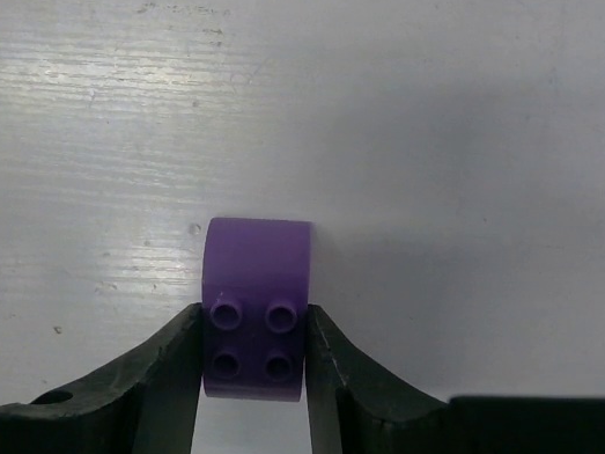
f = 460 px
Lengthwise, the dark blue-violet lego comes in at around 2.2 inches.
The breadth of the dark blue-violet lego is about 1.2 inches.
